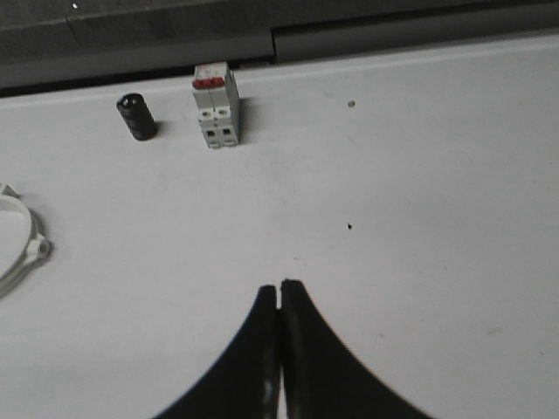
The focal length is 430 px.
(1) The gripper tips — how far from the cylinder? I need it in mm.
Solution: Around 413 millimeters to the cylinder.
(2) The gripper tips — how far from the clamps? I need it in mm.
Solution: Around 377 millimeters to the clamps.
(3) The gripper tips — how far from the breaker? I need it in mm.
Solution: Around 368 millimeters to the breaker.
